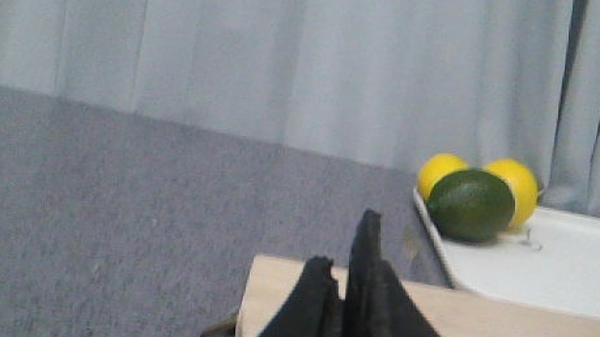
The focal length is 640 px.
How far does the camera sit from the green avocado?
21.8 in
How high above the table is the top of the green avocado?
2.3 in
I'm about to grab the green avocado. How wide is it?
2.8 in
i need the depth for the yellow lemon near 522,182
24.5 in
